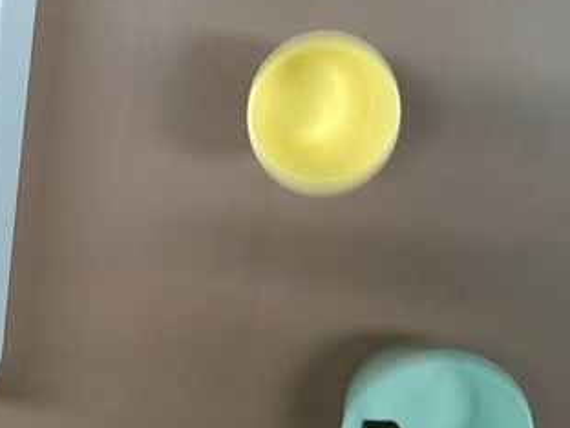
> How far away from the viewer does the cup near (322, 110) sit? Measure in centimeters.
43.8 cm
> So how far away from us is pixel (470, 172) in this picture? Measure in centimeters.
46.0 cm
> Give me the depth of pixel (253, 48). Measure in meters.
0.427 m
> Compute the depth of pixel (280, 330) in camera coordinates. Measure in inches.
18.7 in
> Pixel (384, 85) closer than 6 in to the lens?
No
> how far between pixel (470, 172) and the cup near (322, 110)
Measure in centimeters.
10.2 cm
